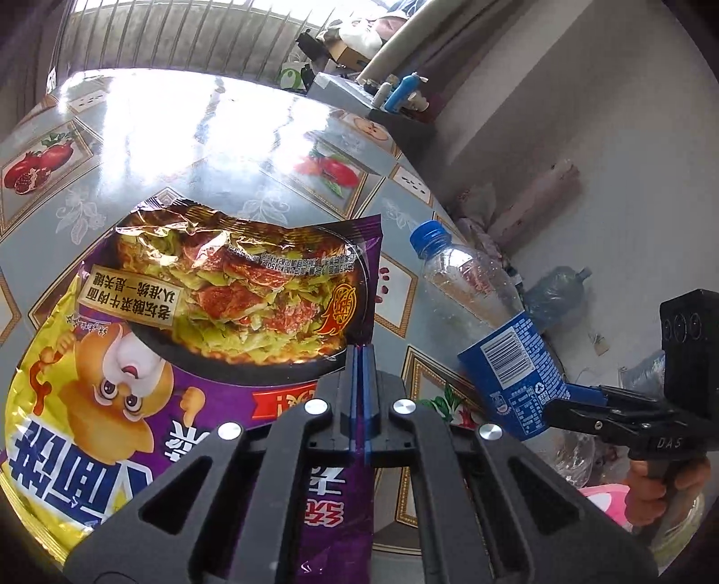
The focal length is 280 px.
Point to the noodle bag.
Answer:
[188,341]

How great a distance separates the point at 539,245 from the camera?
1471 mm

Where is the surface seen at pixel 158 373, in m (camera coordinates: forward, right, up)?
(0.095, -0.092, -0.040)

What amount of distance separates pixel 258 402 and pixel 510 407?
154 millimetres

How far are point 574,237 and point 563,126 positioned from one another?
0.729 metres

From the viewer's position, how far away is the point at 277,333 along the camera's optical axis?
0.128 metres

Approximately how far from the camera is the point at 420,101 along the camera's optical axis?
1054 millimetres

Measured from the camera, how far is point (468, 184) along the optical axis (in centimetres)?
146.7

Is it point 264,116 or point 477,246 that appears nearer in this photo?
point 264,116

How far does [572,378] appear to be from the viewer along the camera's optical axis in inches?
52.33

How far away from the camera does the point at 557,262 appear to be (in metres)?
1.390

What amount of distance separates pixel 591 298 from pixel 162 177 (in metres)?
1.879

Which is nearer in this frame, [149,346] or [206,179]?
[149,346]

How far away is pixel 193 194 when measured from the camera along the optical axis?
164 millimetres

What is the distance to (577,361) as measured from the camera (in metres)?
1.307

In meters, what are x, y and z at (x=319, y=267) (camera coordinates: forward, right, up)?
(0.137, -0.021, 0.010)

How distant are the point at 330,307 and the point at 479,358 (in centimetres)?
10.5

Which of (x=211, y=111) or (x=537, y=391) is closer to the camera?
(x=537, y=391)
